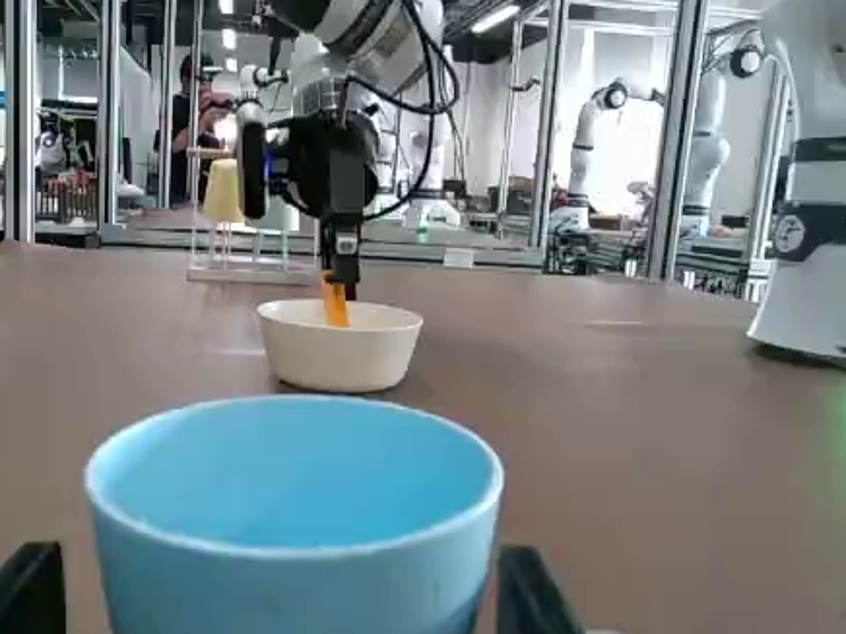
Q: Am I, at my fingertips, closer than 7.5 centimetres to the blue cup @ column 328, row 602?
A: Yes
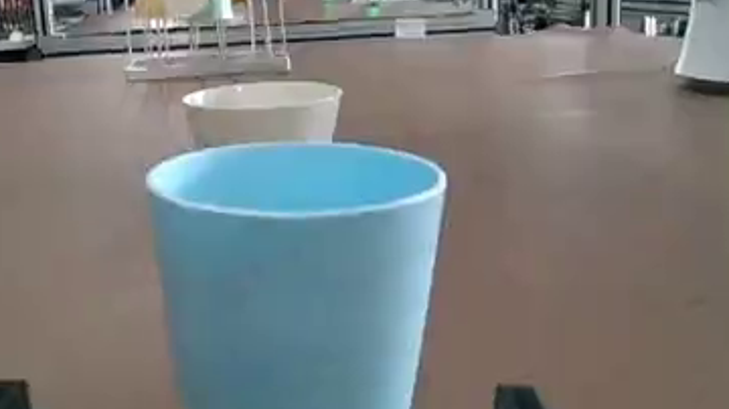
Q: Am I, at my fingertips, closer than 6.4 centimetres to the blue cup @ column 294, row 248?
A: Yes
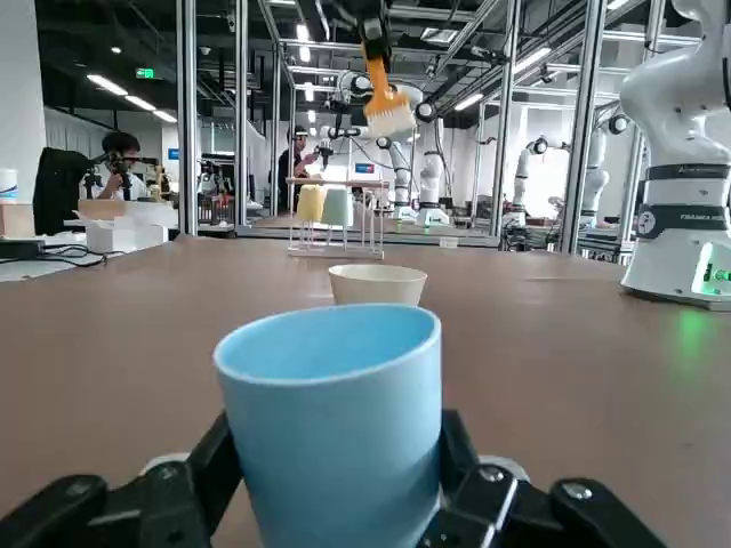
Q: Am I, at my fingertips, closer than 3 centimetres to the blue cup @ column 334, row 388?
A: No
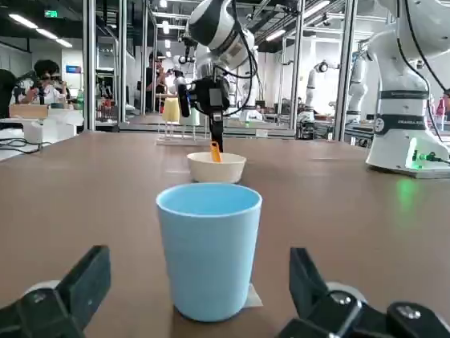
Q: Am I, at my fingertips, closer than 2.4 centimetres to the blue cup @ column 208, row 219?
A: No
